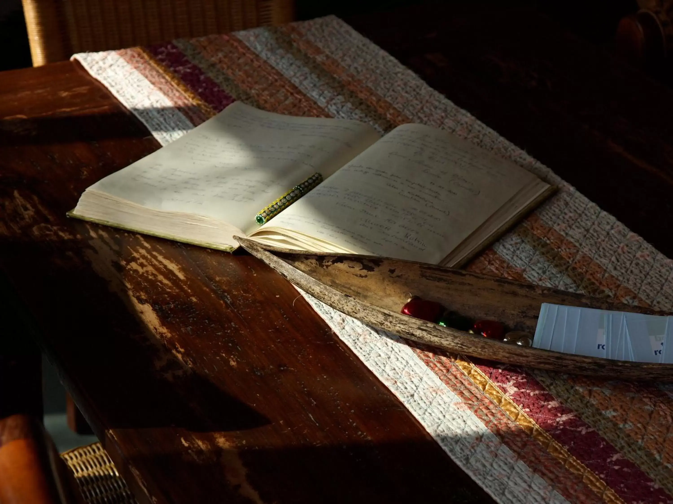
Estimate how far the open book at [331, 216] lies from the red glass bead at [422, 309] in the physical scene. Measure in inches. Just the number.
5.8
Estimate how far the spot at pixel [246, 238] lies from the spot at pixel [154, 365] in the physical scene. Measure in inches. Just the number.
6.6
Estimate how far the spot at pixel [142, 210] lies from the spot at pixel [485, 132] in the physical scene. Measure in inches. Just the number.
15.8
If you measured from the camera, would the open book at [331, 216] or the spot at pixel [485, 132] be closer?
open book at [331, 216]
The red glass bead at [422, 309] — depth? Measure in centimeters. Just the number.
110.5
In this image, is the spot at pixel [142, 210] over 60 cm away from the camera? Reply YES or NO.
YES
